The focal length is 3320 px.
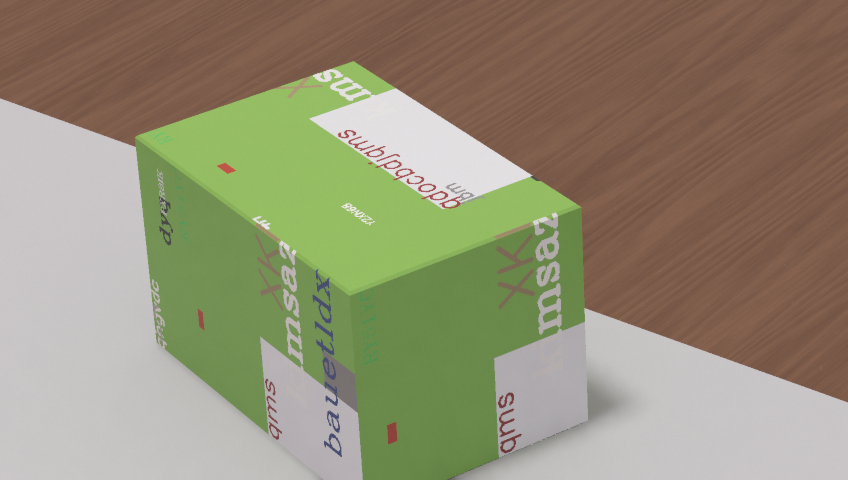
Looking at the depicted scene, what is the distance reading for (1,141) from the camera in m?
1.101

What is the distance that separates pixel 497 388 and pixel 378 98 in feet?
0.335

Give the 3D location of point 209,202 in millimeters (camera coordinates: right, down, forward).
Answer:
(-59, -10, 919)

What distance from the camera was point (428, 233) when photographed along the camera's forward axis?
890 mm

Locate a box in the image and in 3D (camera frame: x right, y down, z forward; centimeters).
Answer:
[365,279], at (-1.5, 1.0, 87.0)

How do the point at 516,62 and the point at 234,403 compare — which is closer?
the point at 234,403

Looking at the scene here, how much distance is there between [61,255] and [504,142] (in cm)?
207.8

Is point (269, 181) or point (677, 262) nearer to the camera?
point (269, 181)

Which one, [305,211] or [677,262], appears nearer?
[305,211]

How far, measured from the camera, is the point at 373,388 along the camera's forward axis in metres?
0.882

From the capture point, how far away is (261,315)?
0.914m

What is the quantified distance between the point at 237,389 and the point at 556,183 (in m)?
2.091

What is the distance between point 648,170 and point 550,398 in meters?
2.125

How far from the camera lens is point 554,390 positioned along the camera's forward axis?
3.022ft

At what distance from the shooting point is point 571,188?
3.015m

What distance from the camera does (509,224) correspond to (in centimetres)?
89.2

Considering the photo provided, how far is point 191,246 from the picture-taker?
93.9 cm

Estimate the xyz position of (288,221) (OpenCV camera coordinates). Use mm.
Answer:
(-37, -5, 899)
